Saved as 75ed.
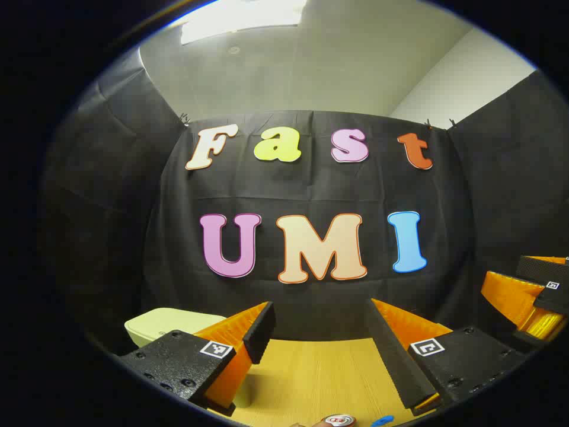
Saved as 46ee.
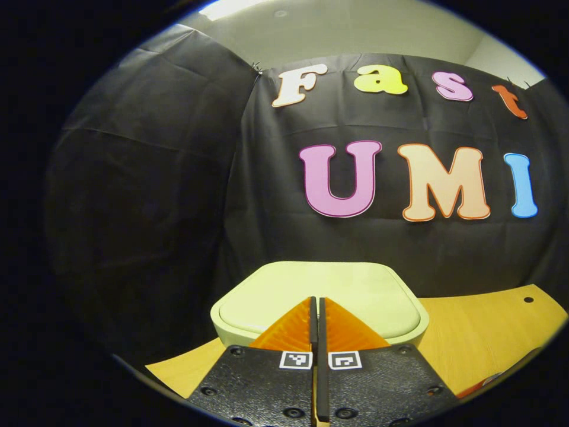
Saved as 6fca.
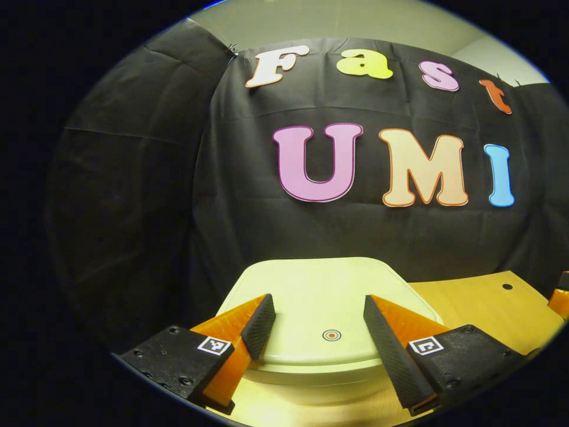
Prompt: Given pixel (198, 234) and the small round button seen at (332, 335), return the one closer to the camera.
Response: The small round button seen at (332, 335).

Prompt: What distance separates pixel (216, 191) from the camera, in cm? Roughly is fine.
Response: 74 centimetres.

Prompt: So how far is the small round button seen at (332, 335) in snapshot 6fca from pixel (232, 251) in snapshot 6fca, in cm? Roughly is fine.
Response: 72 centimetres.

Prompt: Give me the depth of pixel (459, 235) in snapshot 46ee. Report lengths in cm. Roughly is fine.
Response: 42 centimetres.

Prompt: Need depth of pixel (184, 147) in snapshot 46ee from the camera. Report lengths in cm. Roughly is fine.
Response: 55 centimetres.

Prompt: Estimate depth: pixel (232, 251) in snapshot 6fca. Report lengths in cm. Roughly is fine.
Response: 78 centimetres.

